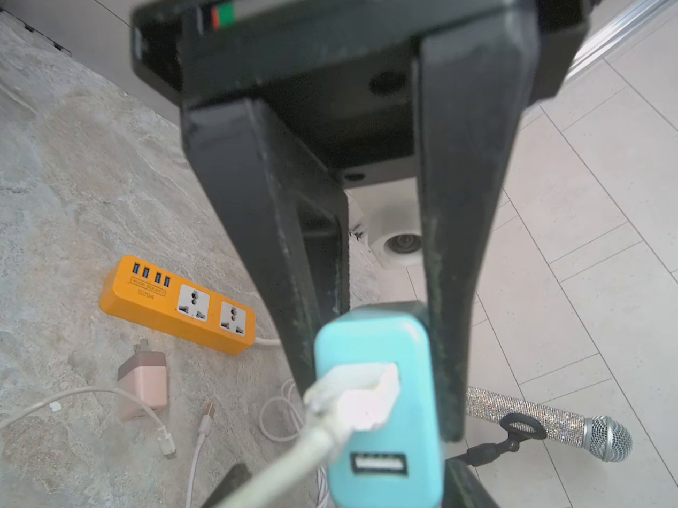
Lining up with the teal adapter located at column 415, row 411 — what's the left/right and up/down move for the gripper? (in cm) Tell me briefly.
Just 1.3 cm right and 3.2 cm up.
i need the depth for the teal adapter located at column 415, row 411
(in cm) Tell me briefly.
7.3 cm from the camera.
